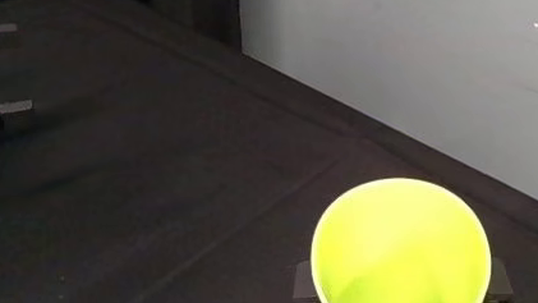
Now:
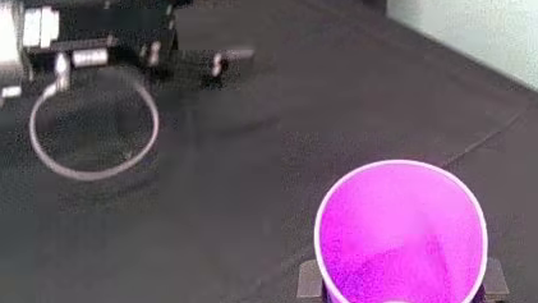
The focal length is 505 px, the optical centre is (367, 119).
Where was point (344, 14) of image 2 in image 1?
[181, 48]
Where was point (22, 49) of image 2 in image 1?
out of view
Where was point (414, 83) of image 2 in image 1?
[248, 119]
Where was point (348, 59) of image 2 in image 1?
[180, 97]
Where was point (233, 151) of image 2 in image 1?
[32, 212]
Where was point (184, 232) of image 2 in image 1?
out of view
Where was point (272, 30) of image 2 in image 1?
[98, 68]
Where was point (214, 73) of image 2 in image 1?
out of view
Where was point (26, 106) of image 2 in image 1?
out of view
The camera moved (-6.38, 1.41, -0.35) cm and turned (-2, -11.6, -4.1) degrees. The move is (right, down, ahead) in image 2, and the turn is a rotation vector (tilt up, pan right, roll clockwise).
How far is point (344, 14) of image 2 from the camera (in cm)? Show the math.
Same point in image 1: (181, 48)
Lens distortion: small
Corrected for the turn = (181, 48) rotated by (2, 11.6, 4.1) degrees = (295, 25)
Parallax in x = 295 - 344 = -49 px
Pixels from centre = 295 - 367 = -72 px
Depth = (focal length · move right - pixels from centre · move ahead) / parallax = (505 · (-6.38) - (-72) · (-0.35)) / (-49) = (-3221.9 - 25.2) / (-49) = -3247.1 / (-49) = 66.3 cm
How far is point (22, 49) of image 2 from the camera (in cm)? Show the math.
Same point in image 1: out of view, so can't triangulate
Depth by eye ≈ 32.8 cm
